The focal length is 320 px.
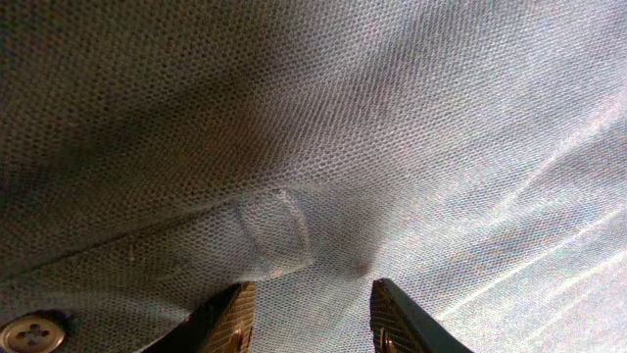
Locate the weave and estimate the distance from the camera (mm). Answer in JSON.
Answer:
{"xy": [391, 117], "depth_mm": 86}

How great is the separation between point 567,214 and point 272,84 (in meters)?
0.13

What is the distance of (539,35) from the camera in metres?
0.09

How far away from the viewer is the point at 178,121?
0.07 meters

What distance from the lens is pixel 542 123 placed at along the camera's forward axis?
10.2 cm

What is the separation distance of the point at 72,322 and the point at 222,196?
5.1 centimetres

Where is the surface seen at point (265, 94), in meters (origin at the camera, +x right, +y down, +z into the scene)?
(-0.011, -0.019, 0.072)

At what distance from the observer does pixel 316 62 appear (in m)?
0.07

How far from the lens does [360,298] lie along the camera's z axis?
0.11m

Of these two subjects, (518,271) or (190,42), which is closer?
(190,42)

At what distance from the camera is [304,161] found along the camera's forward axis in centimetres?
8.4

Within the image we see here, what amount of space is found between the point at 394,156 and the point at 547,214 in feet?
0.26

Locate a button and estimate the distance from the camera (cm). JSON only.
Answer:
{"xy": [33, 331], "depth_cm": 7.8}

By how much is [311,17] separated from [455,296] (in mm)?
118

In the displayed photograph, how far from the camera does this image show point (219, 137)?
0.07m

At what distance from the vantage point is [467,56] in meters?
0.08

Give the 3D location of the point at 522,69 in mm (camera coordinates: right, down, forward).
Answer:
(60, -31, 91)

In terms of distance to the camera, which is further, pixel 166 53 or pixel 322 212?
pixel 322 212

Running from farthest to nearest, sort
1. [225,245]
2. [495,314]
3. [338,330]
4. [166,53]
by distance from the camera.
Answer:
[495,314]
[338,330]
[225,245]
[166,53]
